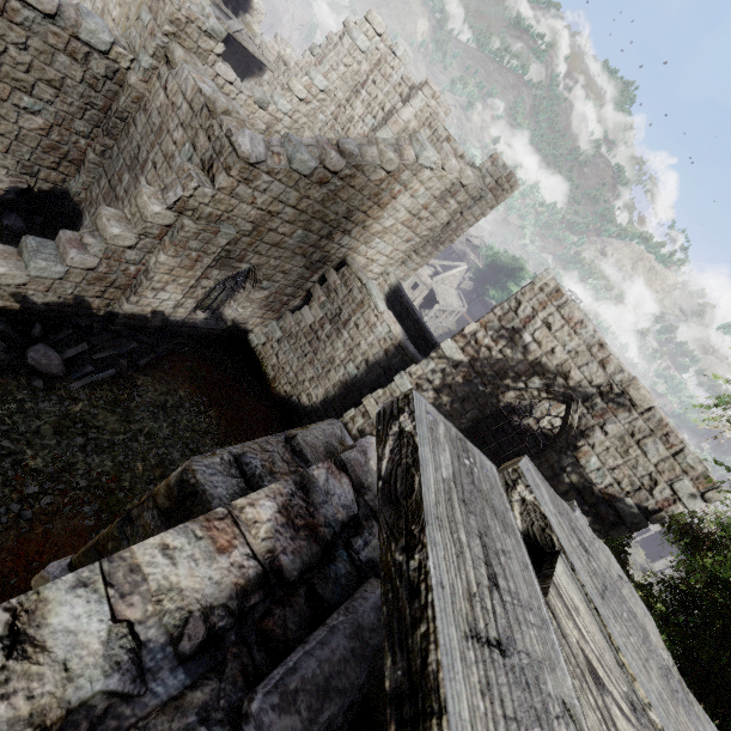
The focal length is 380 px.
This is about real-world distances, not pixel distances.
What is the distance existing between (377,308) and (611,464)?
8053mm

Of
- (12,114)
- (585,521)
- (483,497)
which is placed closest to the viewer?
(483,497)

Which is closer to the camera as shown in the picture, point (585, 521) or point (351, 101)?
point (585, 521)

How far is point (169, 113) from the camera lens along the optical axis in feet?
33.0

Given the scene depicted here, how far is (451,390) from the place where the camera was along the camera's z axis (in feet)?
35.0

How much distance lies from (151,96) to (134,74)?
1.99 feet

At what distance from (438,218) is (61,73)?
11995 millimetres

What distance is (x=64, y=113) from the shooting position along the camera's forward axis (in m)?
10.5

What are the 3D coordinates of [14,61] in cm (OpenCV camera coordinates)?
(-844, -733, 917)

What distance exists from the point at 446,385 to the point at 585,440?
3.58 m

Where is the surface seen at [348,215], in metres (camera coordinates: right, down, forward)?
(-0.54, -4.84, 12.33)

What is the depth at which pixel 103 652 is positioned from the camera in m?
0.93

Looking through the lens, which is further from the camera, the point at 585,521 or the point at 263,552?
the point at 585,521

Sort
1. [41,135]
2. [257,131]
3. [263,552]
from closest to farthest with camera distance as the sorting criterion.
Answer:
1. [263,552]
2. [41,135]
3. [257,131]

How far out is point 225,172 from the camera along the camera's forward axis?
29.1 ft

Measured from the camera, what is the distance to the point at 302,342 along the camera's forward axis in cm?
1486

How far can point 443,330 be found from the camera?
46.7 m

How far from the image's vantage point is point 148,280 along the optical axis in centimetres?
1002

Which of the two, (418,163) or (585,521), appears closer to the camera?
(585,521)

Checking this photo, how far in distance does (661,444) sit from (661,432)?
0.86 ft

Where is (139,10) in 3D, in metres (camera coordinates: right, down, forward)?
(-6.47, -10.18, 10.88)

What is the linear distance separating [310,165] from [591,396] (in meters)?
8.92

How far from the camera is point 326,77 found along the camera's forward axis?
57.8 ft
